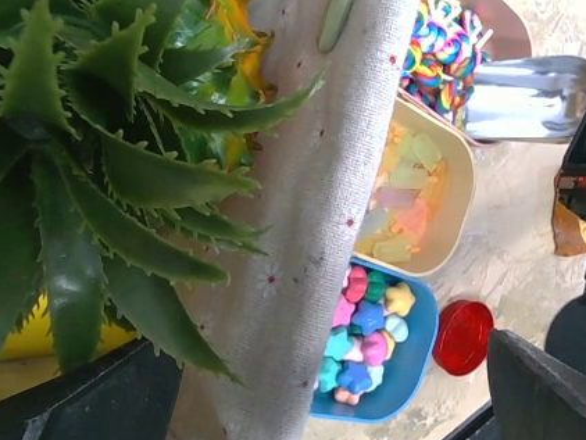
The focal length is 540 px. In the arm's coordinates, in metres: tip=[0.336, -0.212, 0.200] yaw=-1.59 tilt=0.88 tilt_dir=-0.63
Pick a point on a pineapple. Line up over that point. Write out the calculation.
Pineapple: at (63, 146)
Going straight down, the gripper lands at: (323, 331)
Gap right in the image ~ -0.064 m
Gap up in the image ~ 0.050 m
Image right, in the arm's axes = (cos(yaw), sin(yaw)) = (cos(-1.59), sin(-1.59)) = (-0.019, -1.000)
Image up, in the arm's axes = (-sin(yaw), cos(yaw)) = (1.000, -0.019)
Move = gap right * image right + gap up * image up = -0.064 * (-0.019, -1.000) + 0.050 * (1.000, -0.019) = (0.051, 0.063) m
New position = tip + move = (0.336, -0.212) + (0.051, 0.063) = (0.387, -0.149) m
Distance to move = sqrt(0.051**2 + 0.063**2) = 0.081 m
Lined up before the move (within 0.02 m)? 0.081 >= 0.02, so no
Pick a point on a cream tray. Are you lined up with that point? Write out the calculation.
Cream tray: at (465, 195)
Going straight down, the gripper lands at: (323, 331)
Gap right in the image ~ 0.205 m
Gap up in the image ~ 0.024 m
Image right, in the arm's axes = (cos(yaw), sin(yaw)) = (cos(-1.59), sin(-1.59)) = (-0.019, -1.000)
Image up, in the arm's axes = (-sin(yaw), cos(yaw)) = (1.000, -0.019)
Move = gap right * image right + gap up * image up = 0.205 * (-0.019, -1.000) + 0.024 * (1.000, -0.019) = (0.020, -0.205) m
New position = tip + move = (0.336, -0.212) + (0.020, -0.205) = (0.356, -0.417) m
Distance to move = sqrt(0.020**2 + (-0.205)**2) = 0.206 m
Lined up (within 0.02 m)? 0.206 >= 0.02, so no
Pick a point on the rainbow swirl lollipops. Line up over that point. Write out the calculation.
Rainbow swirl lollipops: at (446, 52)
Going straight down, the gripper lands at: (323, 331)
Gap right in the image ~ 0.168 m
Gap up in the image ~ 0.114 m
Image right, in the arm's axes = (cos(yaw), sin(yaw)) = (cos(-1.59), sin(-1.59)) = (-0.019, -1.000)
Image up, in the arm's axes = (-sin(yaw), cos(yaw)) = (1.000, -0.019)
Move = gap right * image right + gap up * image up = 0.168 * (-0.019, -1.000) + 0.114 * (1.000, -0.019) = (0.111, -0.170) m
New position = tip + move = (0.336, -0.212) + (0.111, -0.170) = (0.447, -0.382) m
Distance to move = sqrt(0.111**2 + (-0.170)**2) = 0.203 m
Lined up before the move (within 0.02 m)? 0.203 >= 0.02, so no
